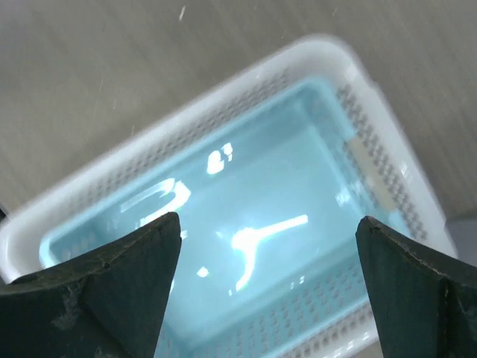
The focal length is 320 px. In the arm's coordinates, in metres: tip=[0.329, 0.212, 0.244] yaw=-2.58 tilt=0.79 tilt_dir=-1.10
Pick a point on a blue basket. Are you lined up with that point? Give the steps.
Blue basket: at (265, 190)
Spot straight below the gripper: (253, 181)
Error right in the image ≈ 0.014 m
Error up in the image ≈ -0.010 m
Image right, in the arm's axes = (cos(yaw), sin(yaw)) = (cos(-2.58), sin(-2.58)) = (-0.846, -0.533)
Image up, in the arm's axes = (-sin(yaw), cos(yaw)) = (0.533, -0.846)
Move = error right × image right + error up × image up = 0.014 × (-0.846, -0.533) + (-0.010) × (0.533, -0.846) = (-0.017, 0.001) m
New position = tip + move = (0.329, 0.212) + (-0.017, 0.001) = (0.312, 0.213) m
Distance to move = √((-0.017)² + 0.001²) = 0.017 m
Lined up (within 0.02 m)? 0.017 < 0.02, so yes
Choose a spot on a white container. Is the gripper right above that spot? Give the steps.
White container: at (318, 59)
Spot straight below the gripper: (253, 181)
Error right in the image ≈ 0.050 m
Error up in the image ≈ 0.110 m
Image right, in the arm's axes = (cos(yaw), sin(yaw)) = (cos(-2.58), sin(-2.58)) = (-0.846, -0.533)
Image up, in the arm's axes = (-sin(yaw), cos(yaw)) = (0.533, -0.846)
Move = error right × image right + error up × image up = 0.050 × (-0.846, -0.533) + 0.110 × (0.533, -0.846) = (0.016, -0.120) m
New position = tip + move = (0.329, 0.212) + (0.016, -0.120) = (0.345, 0.092) m
Distance to move = √(0.016² + (-0.120)²) = 0.121 m
Lined up (within 0.02 m)? 0.121 ≥ 0.02, so no
